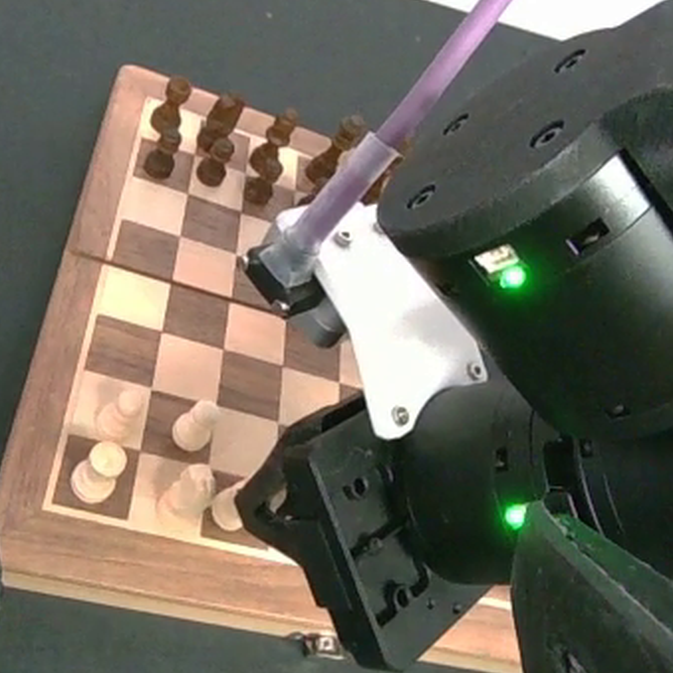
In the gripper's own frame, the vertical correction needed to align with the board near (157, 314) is 99 millimetres down.
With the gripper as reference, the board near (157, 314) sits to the left.
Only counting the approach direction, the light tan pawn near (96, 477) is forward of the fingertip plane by 163 millimetres.
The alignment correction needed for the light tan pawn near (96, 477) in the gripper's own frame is 64 millimetres to the left and 123 millimetres down.
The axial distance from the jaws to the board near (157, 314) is 250 millimetres.
